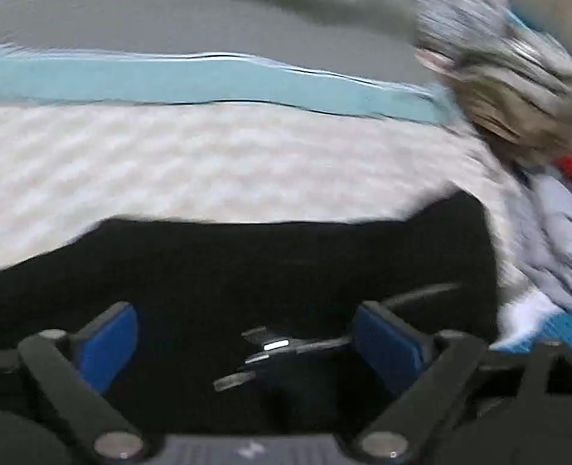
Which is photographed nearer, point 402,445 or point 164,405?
point 402,445

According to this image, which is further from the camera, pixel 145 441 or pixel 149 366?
pixel 149 366

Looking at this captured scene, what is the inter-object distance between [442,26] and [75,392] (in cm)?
89.6

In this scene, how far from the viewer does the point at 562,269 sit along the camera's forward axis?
1.590 ft

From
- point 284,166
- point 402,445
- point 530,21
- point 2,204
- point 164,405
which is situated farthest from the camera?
point 530,21

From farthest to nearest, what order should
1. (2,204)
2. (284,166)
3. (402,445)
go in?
(284,166) > (2,204) > (402,445)

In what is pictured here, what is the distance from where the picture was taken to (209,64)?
48.2 centimetres

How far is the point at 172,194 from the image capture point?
36.2 cm

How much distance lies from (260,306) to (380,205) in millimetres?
199

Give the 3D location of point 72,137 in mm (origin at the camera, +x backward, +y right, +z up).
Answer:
(-353, -184, 81)

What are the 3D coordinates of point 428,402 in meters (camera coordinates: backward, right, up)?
(-0.073, 0.025, -0.030)

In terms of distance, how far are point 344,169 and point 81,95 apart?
0.904ft

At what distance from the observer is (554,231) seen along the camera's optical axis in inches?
20.02

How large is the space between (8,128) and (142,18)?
9.81 inches

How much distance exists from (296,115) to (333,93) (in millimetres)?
96

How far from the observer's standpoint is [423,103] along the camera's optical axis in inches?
25.55

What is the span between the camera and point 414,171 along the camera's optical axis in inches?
20.33

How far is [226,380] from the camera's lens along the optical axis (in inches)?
10.72

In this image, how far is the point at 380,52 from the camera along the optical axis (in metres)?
0.693

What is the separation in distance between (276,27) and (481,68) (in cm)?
33.7

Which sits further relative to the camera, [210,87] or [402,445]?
[210,87]

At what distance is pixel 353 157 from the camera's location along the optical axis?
48.3 cm

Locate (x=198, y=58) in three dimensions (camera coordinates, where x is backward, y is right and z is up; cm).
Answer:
(-48.3, -9.9, 20.0)
